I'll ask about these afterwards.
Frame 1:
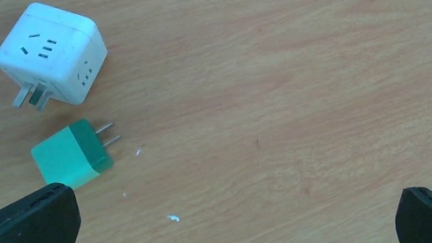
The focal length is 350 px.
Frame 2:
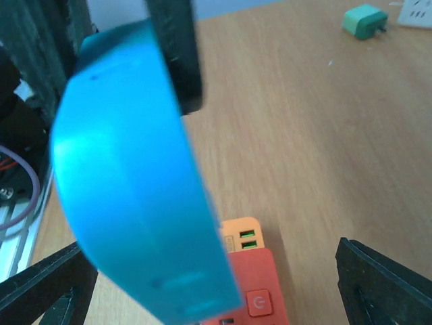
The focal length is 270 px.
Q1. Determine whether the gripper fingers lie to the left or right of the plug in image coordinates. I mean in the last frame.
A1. left

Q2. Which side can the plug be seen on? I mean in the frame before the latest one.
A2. left

